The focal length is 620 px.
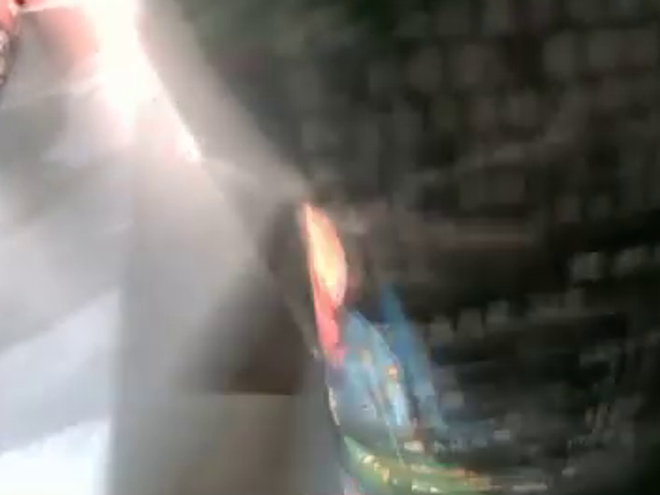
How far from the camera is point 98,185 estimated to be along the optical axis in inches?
10.68

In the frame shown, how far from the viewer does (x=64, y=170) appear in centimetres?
28.3

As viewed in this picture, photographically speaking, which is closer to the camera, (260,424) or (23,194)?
(260,424)

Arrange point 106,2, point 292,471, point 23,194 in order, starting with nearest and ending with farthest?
point 292,471
point 23,194
point 106,2

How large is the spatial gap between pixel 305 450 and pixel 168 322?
7.0 cm

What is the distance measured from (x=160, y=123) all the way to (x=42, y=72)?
9.6 centimetres

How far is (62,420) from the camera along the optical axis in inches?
7.93

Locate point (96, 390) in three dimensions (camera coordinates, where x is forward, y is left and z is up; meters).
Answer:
(0.206, 0.071, -0.044)

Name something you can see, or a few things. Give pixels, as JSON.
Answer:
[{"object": "can", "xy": [548, 174]}]

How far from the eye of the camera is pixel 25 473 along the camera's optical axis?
193mm

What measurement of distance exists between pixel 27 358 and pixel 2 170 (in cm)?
10.9

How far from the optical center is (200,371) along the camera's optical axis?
0.201m

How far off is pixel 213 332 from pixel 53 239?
87 millimetres

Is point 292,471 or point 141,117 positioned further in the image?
point 141,117

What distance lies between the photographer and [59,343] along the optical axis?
0.222 meters

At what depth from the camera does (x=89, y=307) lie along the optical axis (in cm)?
22.9

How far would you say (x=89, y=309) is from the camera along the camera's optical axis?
0.228 metres

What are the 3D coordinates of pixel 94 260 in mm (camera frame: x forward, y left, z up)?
(244, 85, -5)
